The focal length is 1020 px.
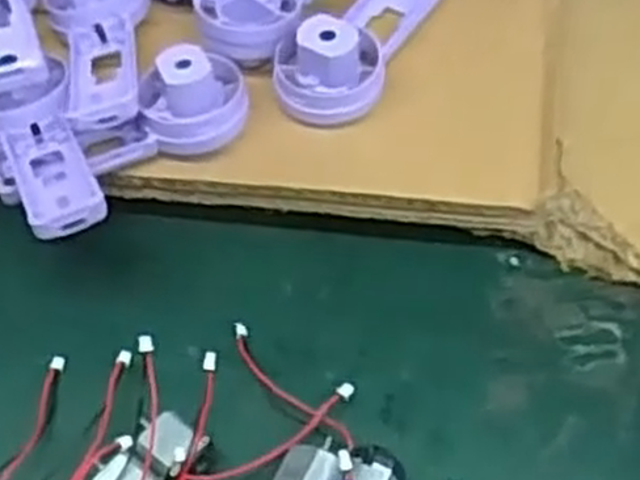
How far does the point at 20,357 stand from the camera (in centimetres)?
35.4

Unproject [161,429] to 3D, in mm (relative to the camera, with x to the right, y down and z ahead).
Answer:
(-50, 61, 323)

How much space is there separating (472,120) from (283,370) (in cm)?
11.4

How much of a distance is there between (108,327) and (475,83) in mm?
161

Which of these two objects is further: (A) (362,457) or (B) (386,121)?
(B) (386,121)

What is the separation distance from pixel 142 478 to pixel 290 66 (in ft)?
0.509

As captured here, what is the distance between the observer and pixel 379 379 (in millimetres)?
353

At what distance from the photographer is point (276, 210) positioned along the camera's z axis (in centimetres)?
36.9

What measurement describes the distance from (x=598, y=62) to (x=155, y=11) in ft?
0.576

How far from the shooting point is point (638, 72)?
1.333 ft

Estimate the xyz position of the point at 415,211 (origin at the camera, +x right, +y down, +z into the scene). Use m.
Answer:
(0.034, -0.010, 0.362)

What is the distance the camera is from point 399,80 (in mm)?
381

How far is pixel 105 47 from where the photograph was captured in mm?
388

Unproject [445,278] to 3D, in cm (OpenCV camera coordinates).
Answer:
(4.6, 1.4, 37.4)

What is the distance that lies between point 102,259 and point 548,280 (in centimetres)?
16.4

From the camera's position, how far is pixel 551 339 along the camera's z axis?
0.357 metres

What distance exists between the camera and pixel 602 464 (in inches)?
13.14

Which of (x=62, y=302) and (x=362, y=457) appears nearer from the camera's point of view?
(x=362, y=457)

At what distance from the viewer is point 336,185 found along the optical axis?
0.360 metres

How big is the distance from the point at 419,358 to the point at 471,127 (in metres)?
0.086
